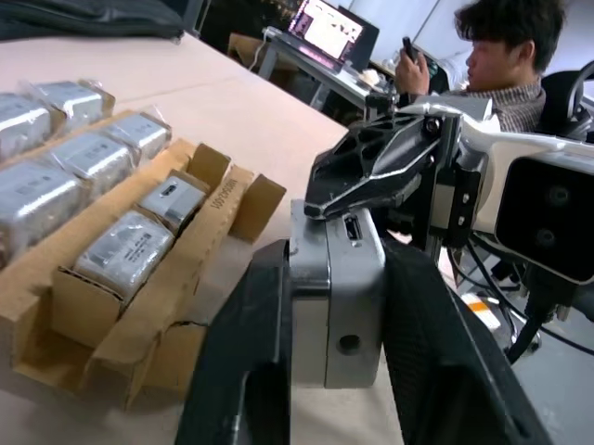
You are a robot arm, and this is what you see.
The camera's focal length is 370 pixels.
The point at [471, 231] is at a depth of 0.157 metres.
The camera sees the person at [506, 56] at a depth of 0.893 metres.
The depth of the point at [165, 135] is 0.242 metres.
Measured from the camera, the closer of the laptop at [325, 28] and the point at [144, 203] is the point at [144, 203].
